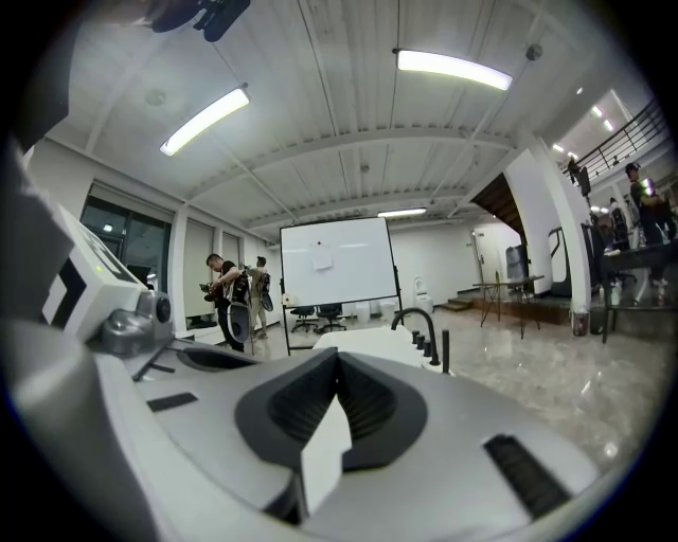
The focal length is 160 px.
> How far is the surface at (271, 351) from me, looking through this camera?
Close to 2.583 metres.
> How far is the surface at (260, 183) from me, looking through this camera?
Close to 2.210 metres.
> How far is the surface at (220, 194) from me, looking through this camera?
Close to 2.479 metres.
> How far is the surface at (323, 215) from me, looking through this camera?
Close to 4.057 metres.
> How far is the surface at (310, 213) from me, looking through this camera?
Close to 3.601 metres.
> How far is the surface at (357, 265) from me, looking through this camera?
Close to 1.680 metres.
